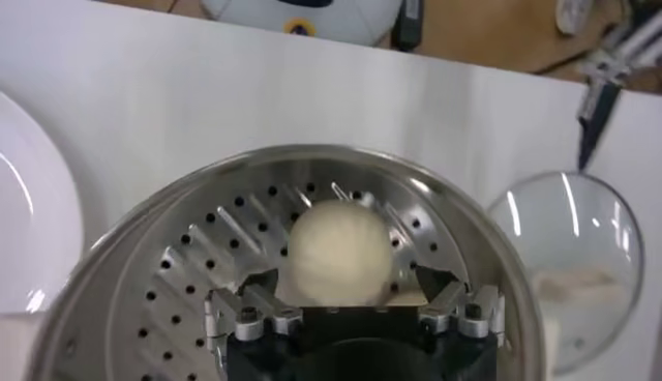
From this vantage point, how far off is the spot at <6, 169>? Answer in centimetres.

That's 33.2 centimetres.

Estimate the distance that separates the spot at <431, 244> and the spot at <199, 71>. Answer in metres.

Straight line: 0.296 metres.

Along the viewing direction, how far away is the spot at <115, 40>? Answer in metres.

0.345 metres, roughly.

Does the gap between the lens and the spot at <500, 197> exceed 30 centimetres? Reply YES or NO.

YES

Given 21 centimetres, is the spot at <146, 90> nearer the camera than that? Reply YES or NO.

NO

